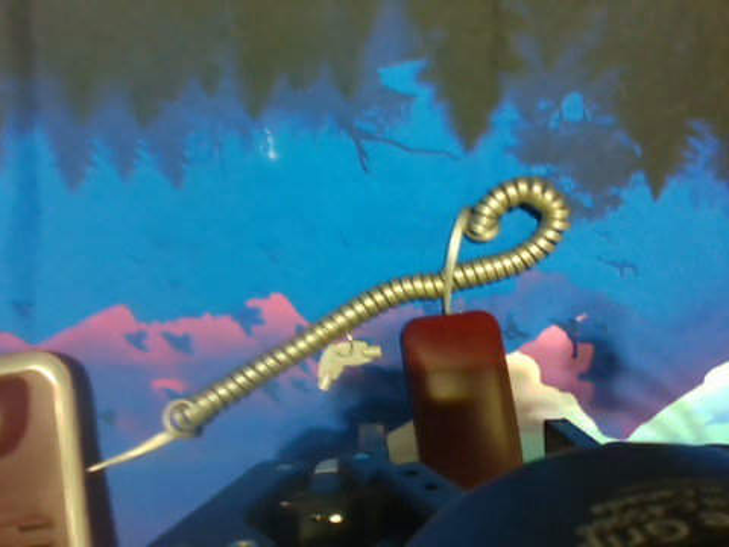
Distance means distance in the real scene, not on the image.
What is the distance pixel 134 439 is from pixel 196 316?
67mm

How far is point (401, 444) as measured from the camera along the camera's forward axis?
0.347 m

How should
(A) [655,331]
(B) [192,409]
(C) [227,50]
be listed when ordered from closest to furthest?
(B) [192,409], (C) [227,50], (A) [655,331]

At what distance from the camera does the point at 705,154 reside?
0.357 metres

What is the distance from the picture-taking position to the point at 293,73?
1.107 ft

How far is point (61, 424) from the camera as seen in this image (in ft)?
0.991

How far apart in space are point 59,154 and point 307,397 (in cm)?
16.8

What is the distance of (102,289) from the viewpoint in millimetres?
332

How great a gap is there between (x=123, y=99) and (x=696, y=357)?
1.039ft

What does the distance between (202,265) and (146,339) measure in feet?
0.150

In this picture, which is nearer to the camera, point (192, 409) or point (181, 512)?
point (192, 409)

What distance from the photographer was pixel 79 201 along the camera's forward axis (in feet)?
1.083

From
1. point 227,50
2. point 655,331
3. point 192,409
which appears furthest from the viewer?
point 655,331

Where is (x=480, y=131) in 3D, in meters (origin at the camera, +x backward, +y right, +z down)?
(-0.347, 0.058, -0.071)

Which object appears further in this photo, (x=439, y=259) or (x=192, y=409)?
(x=439, y=259)

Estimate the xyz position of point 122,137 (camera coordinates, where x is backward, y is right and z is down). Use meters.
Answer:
(-0.331, -0.117, -0.066)

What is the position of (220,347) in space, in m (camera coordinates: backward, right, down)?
(-0.339, -0.071, 0.037)

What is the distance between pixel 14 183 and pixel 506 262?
24.0 cm

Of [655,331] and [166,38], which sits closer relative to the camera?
[166,38]

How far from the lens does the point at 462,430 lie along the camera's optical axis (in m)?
0.321

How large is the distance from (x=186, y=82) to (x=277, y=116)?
4.7cm

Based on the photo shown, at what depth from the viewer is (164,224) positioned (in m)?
0.334

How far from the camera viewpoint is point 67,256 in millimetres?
330
